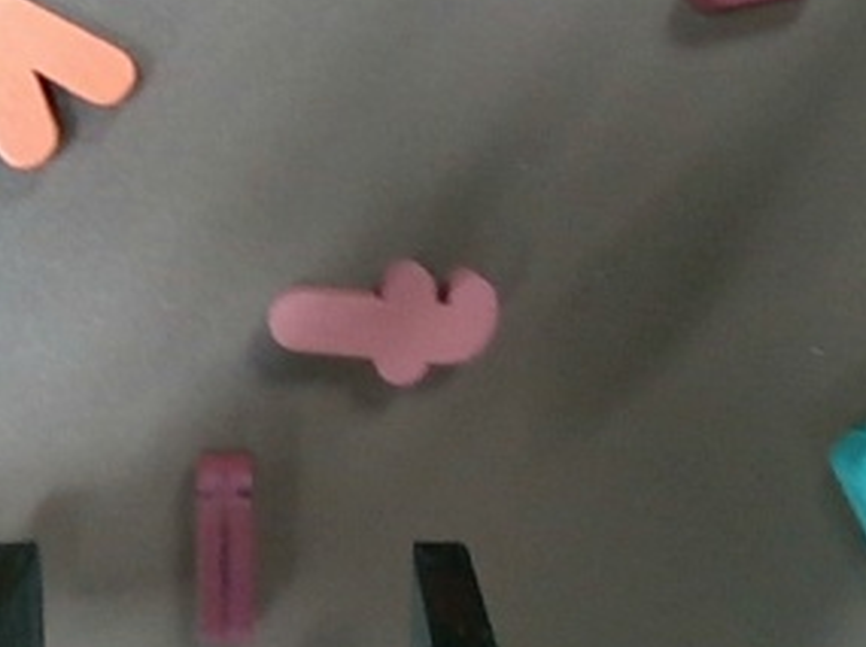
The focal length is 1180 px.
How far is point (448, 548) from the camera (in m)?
0.15
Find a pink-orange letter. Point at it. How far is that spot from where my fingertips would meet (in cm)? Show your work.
Where the fingertips would meet: pixel (224, 604), depth ≈ 16.4 cm
Pink-orange letter: pixel (387, 317), depth ≈ 17.4 cm
Forward = object depth - fingertip depth = 17.4 - 16.4 = 1.0 cm
Right of the fingertips ≈ 2.3 cm
Down from the fingertips ≈ -3.9 cm
Distance = √(forward² + right² + down²) = √(1.0² + 2.3² + (-3.9)²) = 4.6 cm
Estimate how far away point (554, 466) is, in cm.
18.4
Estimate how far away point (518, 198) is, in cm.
18.2
